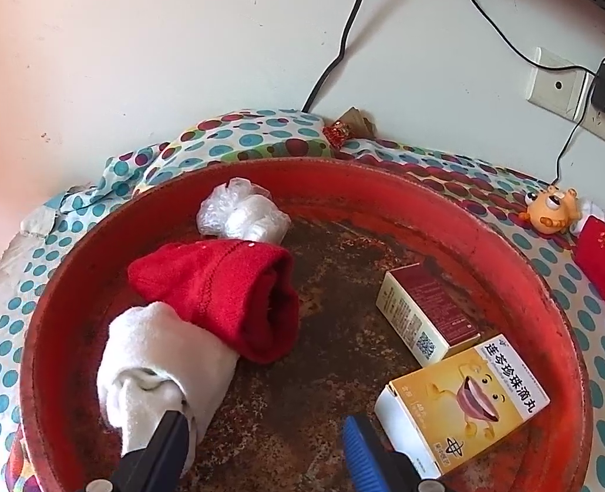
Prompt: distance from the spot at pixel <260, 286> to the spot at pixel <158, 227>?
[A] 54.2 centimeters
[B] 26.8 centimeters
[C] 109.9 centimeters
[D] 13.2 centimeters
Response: [D]

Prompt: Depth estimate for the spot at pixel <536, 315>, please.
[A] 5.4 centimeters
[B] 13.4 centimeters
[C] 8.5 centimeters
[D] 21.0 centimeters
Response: [D]

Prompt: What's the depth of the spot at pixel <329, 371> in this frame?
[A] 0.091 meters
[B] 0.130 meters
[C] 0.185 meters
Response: [C]

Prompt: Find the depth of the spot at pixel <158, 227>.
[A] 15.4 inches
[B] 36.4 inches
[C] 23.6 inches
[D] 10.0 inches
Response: [D]

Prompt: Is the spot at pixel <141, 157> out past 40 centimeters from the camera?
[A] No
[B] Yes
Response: [B]

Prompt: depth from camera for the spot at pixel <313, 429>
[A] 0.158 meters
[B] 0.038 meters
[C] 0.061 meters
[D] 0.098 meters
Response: [A]

